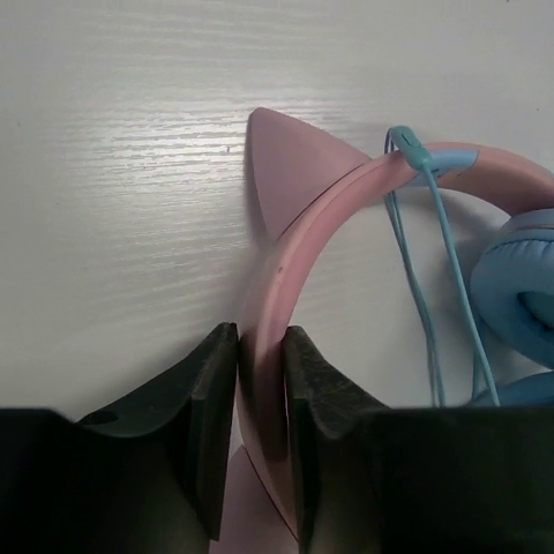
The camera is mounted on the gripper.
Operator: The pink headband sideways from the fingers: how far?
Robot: Looks like 1.9 cm to the right.
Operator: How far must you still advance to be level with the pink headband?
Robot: The pink headband is 4.9 cm ahead.
